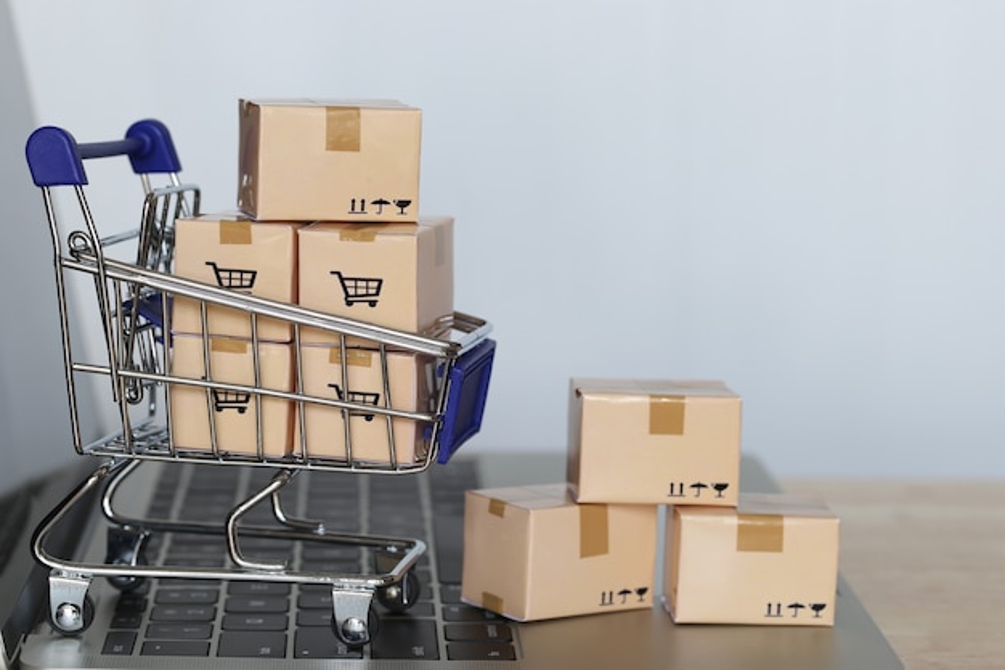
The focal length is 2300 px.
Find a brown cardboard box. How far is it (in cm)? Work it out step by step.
Pixel: (556, 553)
Edges: (464, 547), (654, 561)
Apparent size = √((654 - 464)² + (561 - 547)²) = 191 px
Real size ≈ 4.5 cm
Distance from the camera = focal length × real size / apparent size = 2300 × 4.5 / 191 = 54.2 cm
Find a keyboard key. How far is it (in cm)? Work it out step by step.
Pixel: (321, 645)
Edges: (294, 640), (362, 653)
Apparent size = √((362 - 294)² + (653 - 640)²) = 69 px
Real size ≈ 1.5 cm
Distance from the camera = focal length × real size / apparent size = 2300 × 1.5 / 69 = 50.0 cm
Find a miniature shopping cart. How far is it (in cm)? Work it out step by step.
Pixel: (156, 381)
Edges: (26, 150), (416, 579)
Apparent size = √((416 - 26)² + (579 - 150)²) = 580 px
Real size ≈ 13.3 cm
Distance from the camera = focal length × real size / apparent size = 2300 × 13.3 / 580 = 52.7 cm
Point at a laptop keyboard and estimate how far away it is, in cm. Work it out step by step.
Pixel: (305, 603)
Edges: (119, 596), (459, 567)
Apparent size = √((459 - 119)² + (596 - 567)²) = 341 px
Real size ≈ 8.1 cm
Distance from the camera = focal length × real size / apparent size = 2300 × 8.1 / 341 = 54.6 cm
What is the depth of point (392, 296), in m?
0.517
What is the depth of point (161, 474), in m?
0.664
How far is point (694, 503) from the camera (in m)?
0.546
